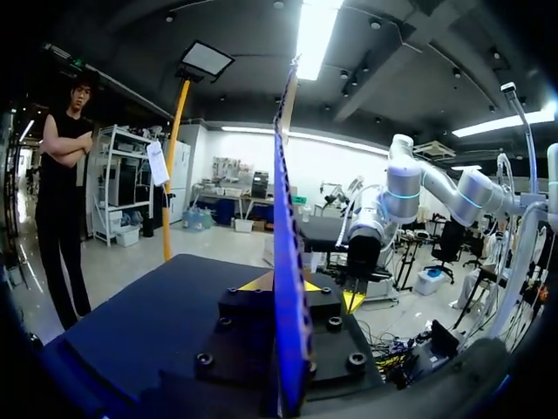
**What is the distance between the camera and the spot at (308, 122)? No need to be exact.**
Its depth is about 4.3 m.

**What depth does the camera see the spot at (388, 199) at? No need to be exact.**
Its depth is about 0.5 m.

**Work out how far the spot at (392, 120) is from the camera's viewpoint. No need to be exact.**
Roughly 3.9 m.

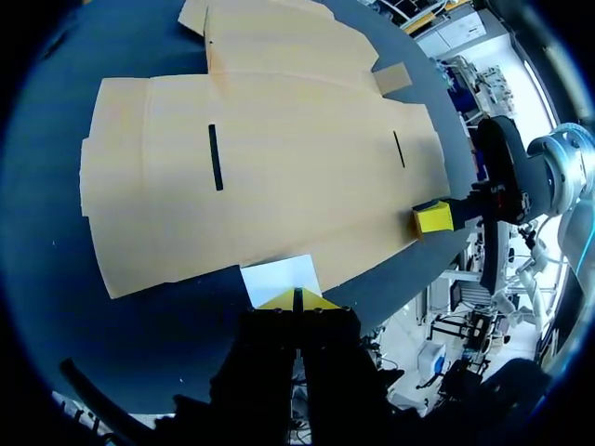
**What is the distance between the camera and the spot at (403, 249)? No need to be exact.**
Its depth is about 0.2 m.

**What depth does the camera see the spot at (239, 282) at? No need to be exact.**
Its depth is about 0.1 m.

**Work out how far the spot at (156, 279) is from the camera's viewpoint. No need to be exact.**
Roughly 0.1 m.

